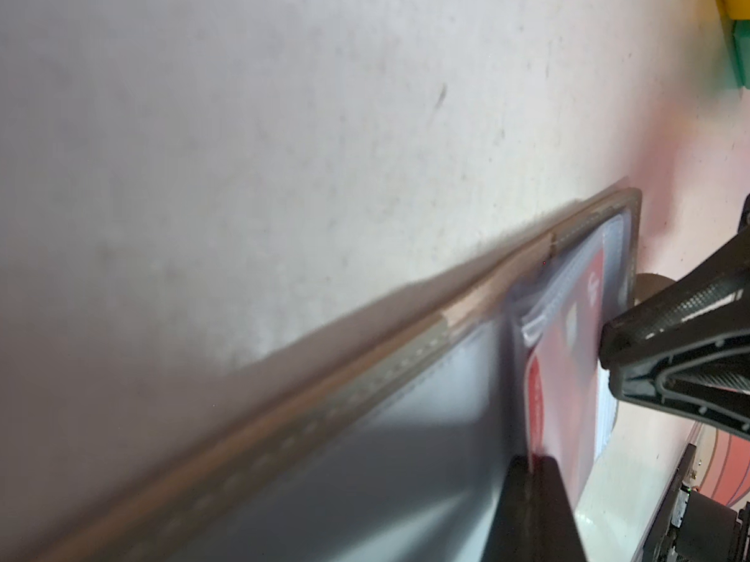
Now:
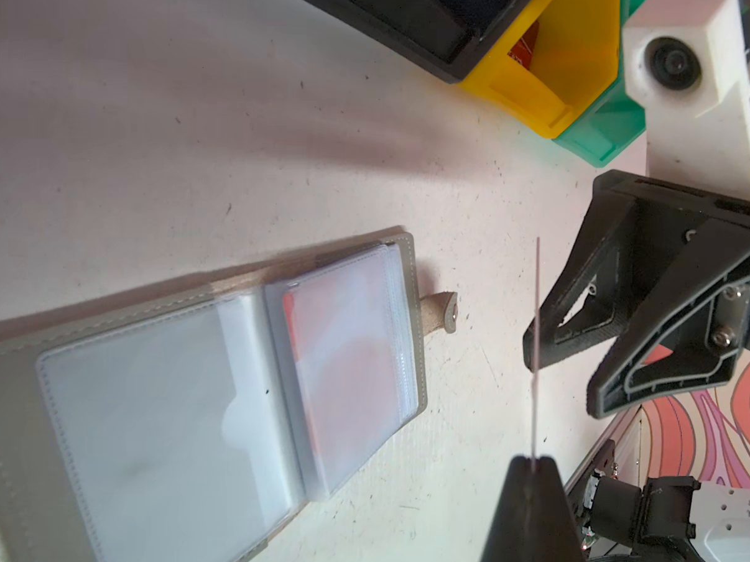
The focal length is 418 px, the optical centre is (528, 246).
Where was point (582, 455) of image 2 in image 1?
[674, 465]
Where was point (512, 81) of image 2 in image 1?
out of view
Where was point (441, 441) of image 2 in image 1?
[596, 482]
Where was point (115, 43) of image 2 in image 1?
out of view
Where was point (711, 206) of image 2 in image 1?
moved
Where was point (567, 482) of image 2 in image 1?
[661, 497]
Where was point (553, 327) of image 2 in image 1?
moved
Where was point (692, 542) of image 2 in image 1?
out of view
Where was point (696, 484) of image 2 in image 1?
out of view
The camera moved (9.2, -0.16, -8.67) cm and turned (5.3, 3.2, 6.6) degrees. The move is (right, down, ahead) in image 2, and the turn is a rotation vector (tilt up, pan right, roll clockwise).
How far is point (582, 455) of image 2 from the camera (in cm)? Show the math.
Match in image 1: (674, 465)
Lens distortion: small, but non-square pixels can throw off triangulation
Estimated depth ~ 52.6 cm
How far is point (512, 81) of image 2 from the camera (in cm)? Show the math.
Match in image 1: out of view, so can't triangulate
Estimated depth ~ 25.2 cm
